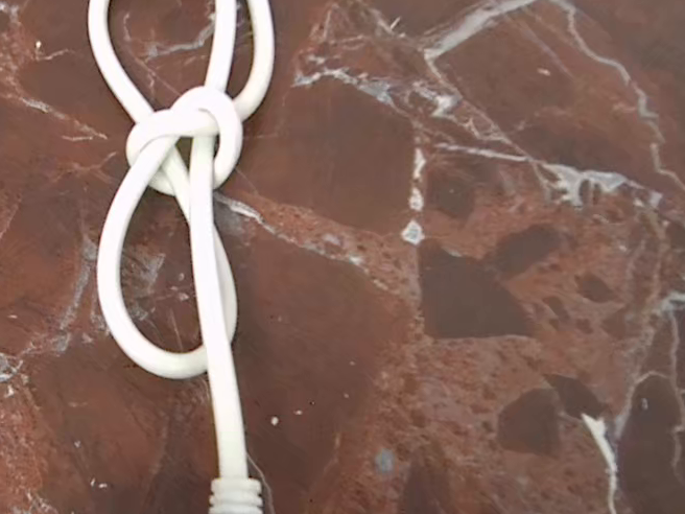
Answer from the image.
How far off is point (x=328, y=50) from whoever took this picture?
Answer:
22.8 centimeters
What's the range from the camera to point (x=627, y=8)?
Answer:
24.8 centimeters
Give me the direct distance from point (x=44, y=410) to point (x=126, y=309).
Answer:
3.4 centimeters
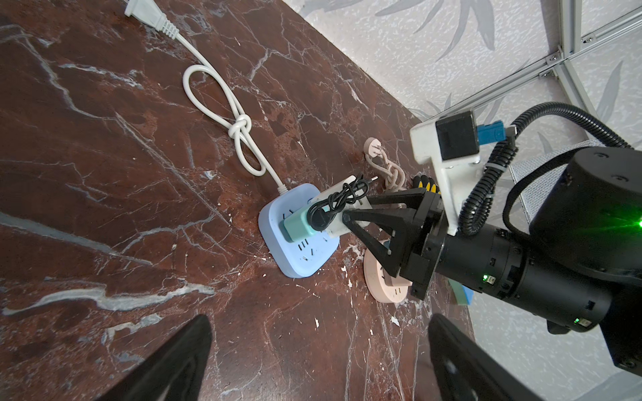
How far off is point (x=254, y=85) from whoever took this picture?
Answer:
32.6 centimeters
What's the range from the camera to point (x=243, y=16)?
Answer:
34.6 centimeters
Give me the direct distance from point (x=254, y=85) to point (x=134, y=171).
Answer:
19.4 centimeters
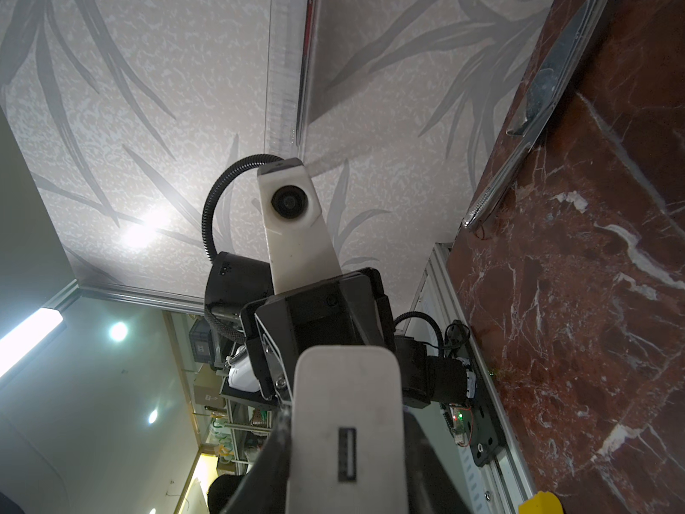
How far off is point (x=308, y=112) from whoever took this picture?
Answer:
55.8 centimeters
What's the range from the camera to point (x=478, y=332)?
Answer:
45.4 centimeters
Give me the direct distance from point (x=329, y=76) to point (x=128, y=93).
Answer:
38.4 centimeters
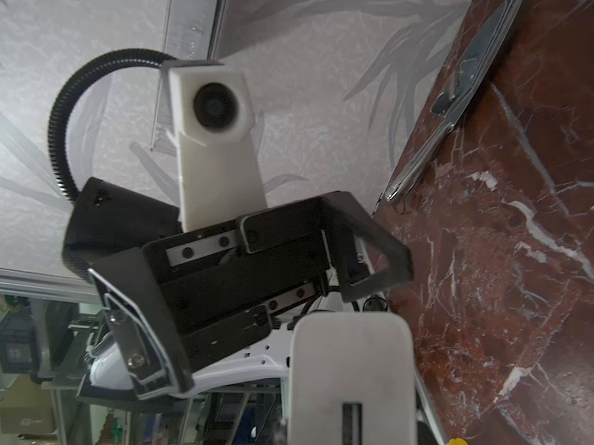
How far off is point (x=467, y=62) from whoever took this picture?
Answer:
40.8 centimeters
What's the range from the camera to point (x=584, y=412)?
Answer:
20.7 centimeters
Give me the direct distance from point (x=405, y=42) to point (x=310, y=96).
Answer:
18.5 centimeters
